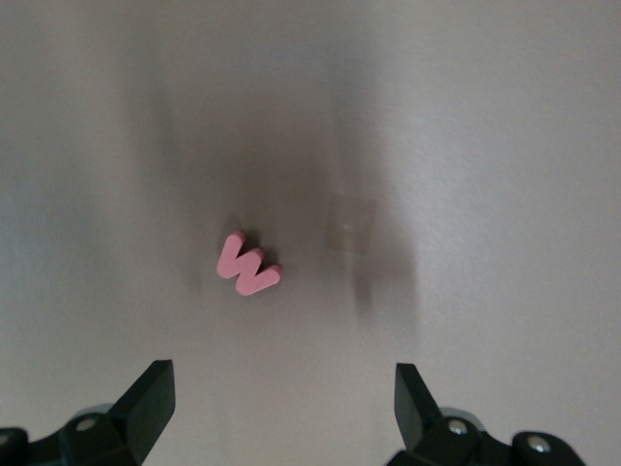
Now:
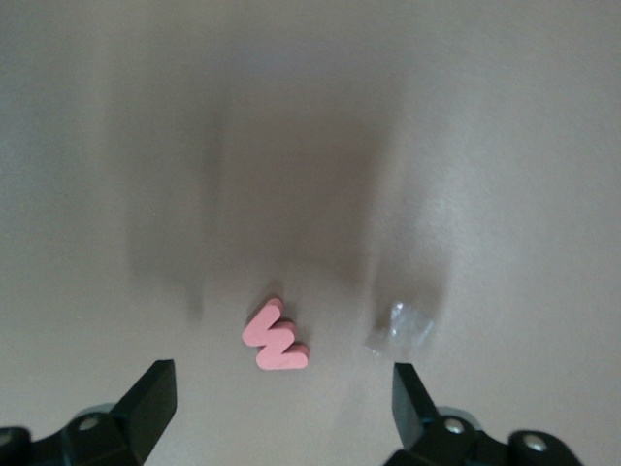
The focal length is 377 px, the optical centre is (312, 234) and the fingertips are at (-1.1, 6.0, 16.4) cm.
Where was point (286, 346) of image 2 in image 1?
[256, 267]
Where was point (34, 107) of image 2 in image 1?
out of view
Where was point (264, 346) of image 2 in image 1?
[238, 274]
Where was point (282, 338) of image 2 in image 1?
[251, 261]
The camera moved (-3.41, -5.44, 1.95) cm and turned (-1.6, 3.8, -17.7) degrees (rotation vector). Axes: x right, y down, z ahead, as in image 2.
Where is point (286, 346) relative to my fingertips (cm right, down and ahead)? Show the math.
Match in image 1: (256, 267)
Lens distortion: small
Without the rotation = (256, 267) rotated by (1.6, -3.8, 17.7) degrees = (225, 234)
Shift in y = 234 - 346 = -112 px
Pixels from centre = 234 - 234 = 0 px
Depth = (focal length * move down - pixels from centre * move ahead) / shift = (377 * (-5.44) - 0 * 1.95) / (-112) = (-2050.88 - 0) / (-112) = -2050.88 / (-112) = 18.3 cm
Right of the camera = (x - centre x) * depth / focal length = (286 - 312) * 18.3 / 377 = -1.3 cm
Down from the camera = (y - centre y) * depth / focal length = (346 - 234) * 18.3 / 377 = 5.4 cm
Offset = (right, down, depth) - fingertips = (-1.3, 5.4, 18.3) - (-1.1, 6.0, 16.4) = (-0.2, -0.6, 1.9) cm
Between the fingers? no
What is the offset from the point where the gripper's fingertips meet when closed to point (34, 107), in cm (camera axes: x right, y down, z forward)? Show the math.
Match in image 1: out of view, so can't triangulate
Depth by eye ≈ 18.0 cm
Right of the camera ≈ -13.5 cm
Down from the camera ≈ -6.2 cm
Offset = (right, down, depth) - fingertips = (-13.5, -6.2, 18.0) - (-1.1, 6.0, 16.4) = (-12.4, -12.2, 1.6) cm
Between the fingers? no
